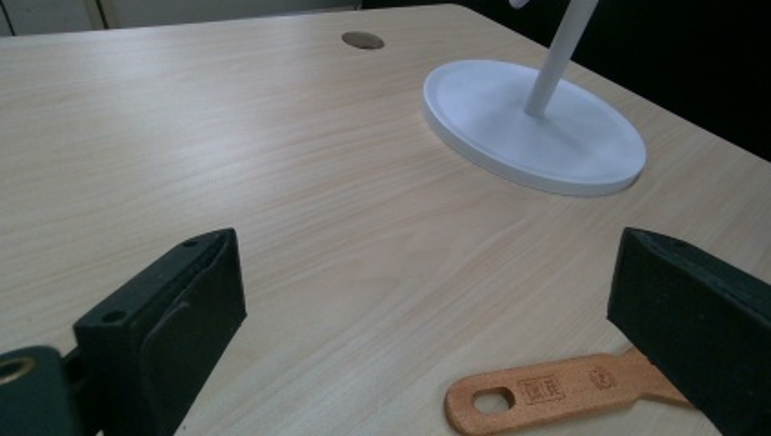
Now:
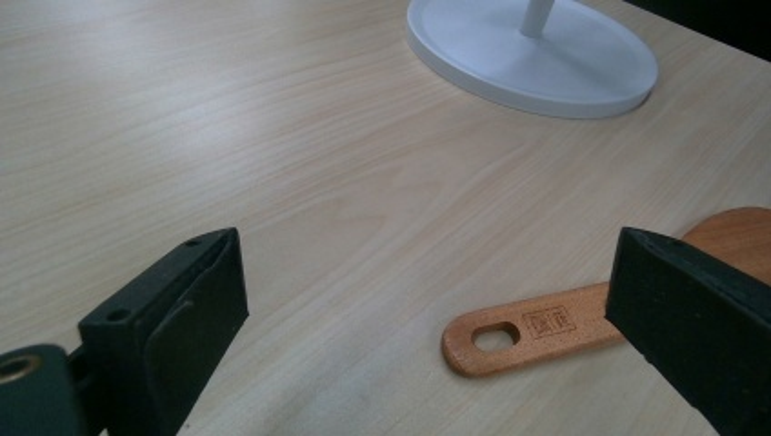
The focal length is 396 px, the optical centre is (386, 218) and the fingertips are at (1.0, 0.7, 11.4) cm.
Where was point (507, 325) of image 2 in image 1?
[503, 390]
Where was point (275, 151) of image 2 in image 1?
[300, 212]
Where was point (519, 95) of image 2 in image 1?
[519, 170]
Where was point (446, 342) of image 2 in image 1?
[449, 402]
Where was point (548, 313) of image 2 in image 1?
[540, 381]
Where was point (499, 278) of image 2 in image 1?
[498, 345]
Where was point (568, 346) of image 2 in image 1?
[557, 413]
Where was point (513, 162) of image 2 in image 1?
[514, 234]
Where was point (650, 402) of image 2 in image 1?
out of view
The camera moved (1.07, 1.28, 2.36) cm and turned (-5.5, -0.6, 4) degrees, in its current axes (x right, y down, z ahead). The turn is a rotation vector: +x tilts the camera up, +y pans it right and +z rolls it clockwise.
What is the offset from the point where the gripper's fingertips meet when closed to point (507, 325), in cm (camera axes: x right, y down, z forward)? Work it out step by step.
In image 1: (503, 390)
Lens distortion: small
Corrected for the turn = (503, 390) rotated by (5.5, 0.6, -4) degrees = (513, 339)
Shift in y = 339 - 325 = 14 px
Pixels from centre = 339 - 218 = 121 px
Depth = (focal length * move down - pixels from centre * move ahead) / shift = (396 * 1.28 - 121 * 2.36) / 14 = (506.88 - 285.56) / 14 = 221.32 / 14 = 15.8 cm
Right of the camera = (x - centre x) * depth / focal length = (507 - 386) * 15.8 / 396 = 4.8 cm
Down from the camera = (y - centre y) * depth / focal length = (325 - 218) * 15.8 / 396 = 4.3 cm
Offset = (right, down, depth) - fingertips = (4.8, 4.3, 15.8) - (1.0, 0.7, 11.4) = (3.8, 3.6, 4.4) cm
If I closed now, would that point be between the fingertips? no
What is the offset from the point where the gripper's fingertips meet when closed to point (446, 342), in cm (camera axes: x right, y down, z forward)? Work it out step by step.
In image 1: (449, 402)
Lens distortion: small
Corrected for the turn = (449, 402) rotated by (5.5, 0.6, -4) degrees = (462, 353)
Shift in x = 462 - 446 = 16 px
Pixels from centre = 462 - 386 = 76 px
Depth = (focal length * move right - pixels from centre * move ahead) / shift = (396 * 1.07 - 76 * 2.36) / 16 = (423.72 - 179.36) / 16 = 244.36 / 16 = 15.3 cm
Right of the camera = (x - centre x) * depth / focal length = (446 - 386) * 15.3 / 396 = 2.3 cm
Down from the camera = (y - centre y) * depth / focal length = (342 - 218) * 15.3 / 396 = 4.8 cm
Offset = (right, down, depth) - fingertips = (2.3, 4.8, 15.3) - (1.0, 0.7, 11.4) = (1.3, 4.1, 3.9) cm
If I closed now, would that point be between the fingertips? no
